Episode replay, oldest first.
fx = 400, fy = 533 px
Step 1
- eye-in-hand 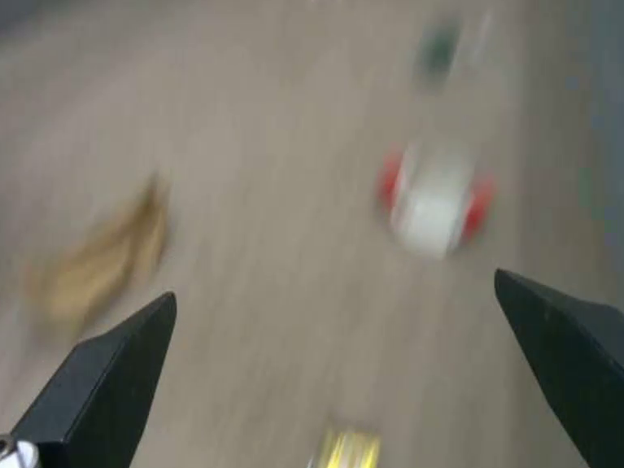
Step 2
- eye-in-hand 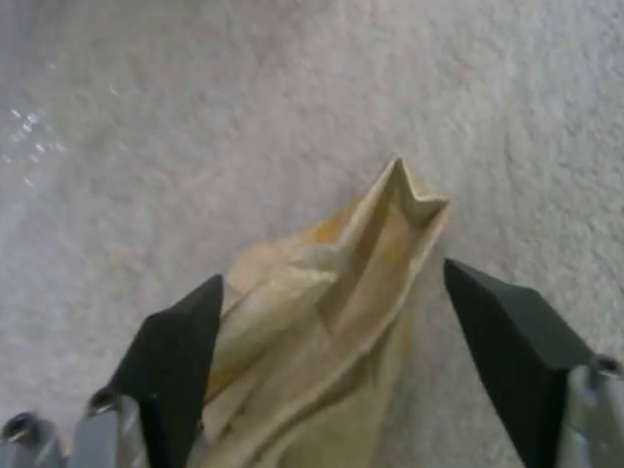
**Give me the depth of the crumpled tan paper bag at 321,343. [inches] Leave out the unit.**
5.7

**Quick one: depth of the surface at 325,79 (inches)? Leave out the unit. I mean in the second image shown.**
7.7

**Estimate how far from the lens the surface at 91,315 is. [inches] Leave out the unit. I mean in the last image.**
6.9

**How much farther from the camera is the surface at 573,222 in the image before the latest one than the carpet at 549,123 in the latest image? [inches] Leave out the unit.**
15.4

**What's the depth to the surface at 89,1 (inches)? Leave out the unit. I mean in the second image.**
8.6

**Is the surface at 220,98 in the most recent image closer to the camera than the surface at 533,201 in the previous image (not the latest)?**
Yes.

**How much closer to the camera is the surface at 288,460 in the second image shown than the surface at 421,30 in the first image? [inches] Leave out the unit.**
33.4

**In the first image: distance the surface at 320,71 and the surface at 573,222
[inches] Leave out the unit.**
20.1

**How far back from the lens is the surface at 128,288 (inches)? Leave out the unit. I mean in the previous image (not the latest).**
18.9

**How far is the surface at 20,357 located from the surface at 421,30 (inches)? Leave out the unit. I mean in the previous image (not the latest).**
37.1

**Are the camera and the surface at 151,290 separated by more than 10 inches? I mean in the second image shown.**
No.

